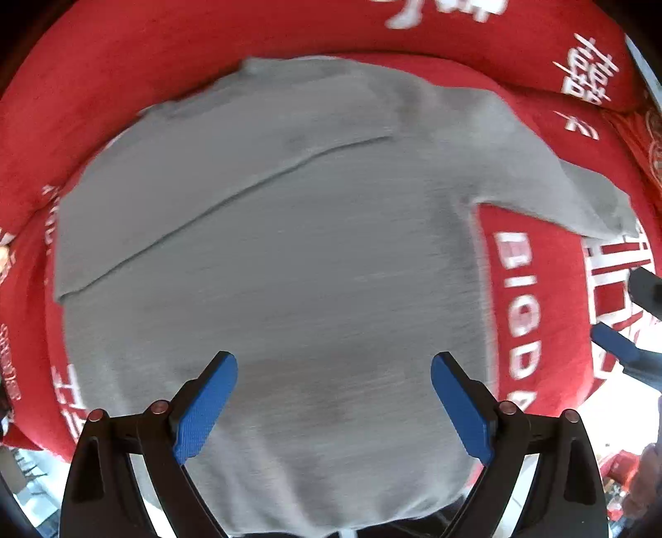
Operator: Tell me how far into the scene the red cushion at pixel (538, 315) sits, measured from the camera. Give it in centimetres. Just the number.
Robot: 17.5
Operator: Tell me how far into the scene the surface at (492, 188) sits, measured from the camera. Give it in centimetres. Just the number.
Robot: 18.1
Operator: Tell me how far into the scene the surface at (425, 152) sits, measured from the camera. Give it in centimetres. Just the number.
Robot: 18.4
